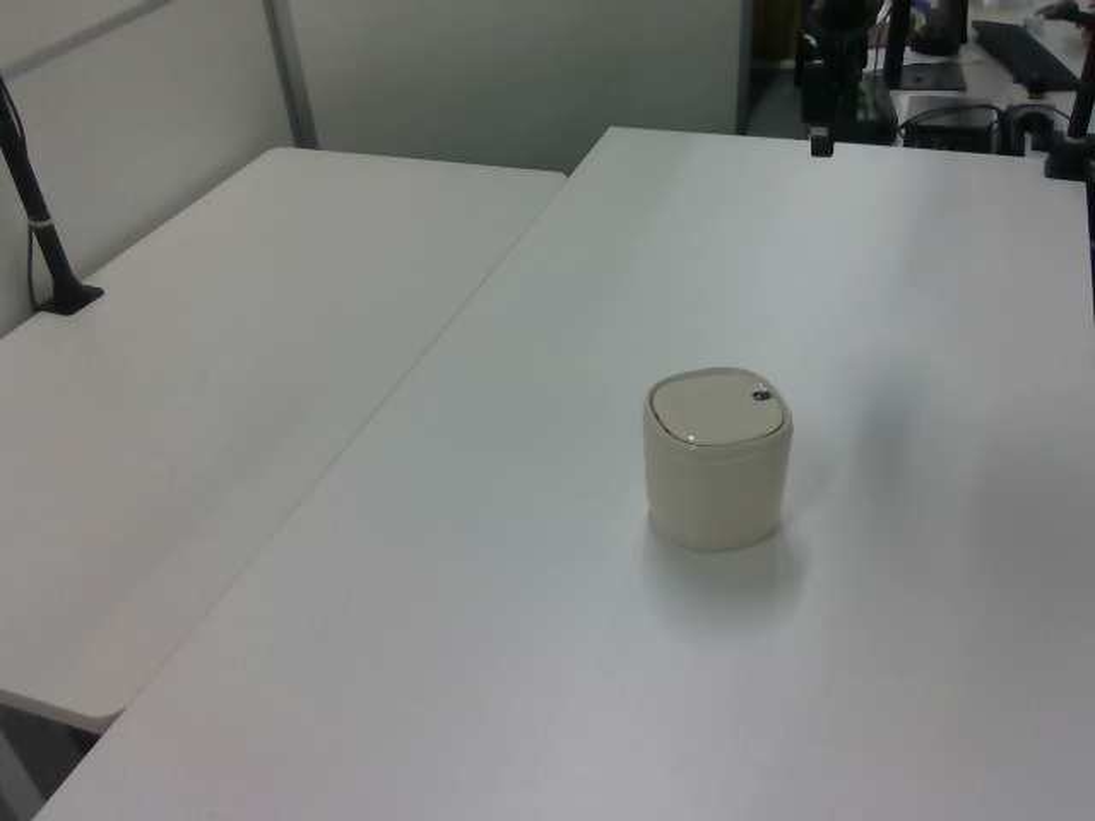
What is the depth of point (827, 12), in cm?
97.9
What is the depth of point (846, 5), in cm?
97.2
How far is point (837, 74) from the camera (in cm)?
101.7
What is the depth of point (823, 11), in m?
0.98
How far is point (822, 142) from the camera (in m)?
1.04
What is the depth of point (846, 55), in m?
1.02
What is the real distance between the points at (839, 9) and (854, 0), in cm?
1.5
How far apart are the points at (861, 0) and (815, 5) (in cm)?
4.2
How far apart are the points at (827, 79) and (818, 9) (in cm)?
6.6
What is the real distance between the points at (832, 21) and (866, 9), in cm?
3.3
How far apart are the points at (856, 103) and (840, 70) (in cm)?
9.5
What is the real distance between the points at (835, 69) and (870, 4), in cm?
6.4
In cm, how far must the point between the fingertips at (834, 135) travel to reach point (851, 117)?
4.4
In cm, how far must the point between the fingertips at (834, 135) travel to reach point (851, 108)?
4.6
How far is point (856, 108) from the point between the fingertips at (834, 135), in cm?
4.7
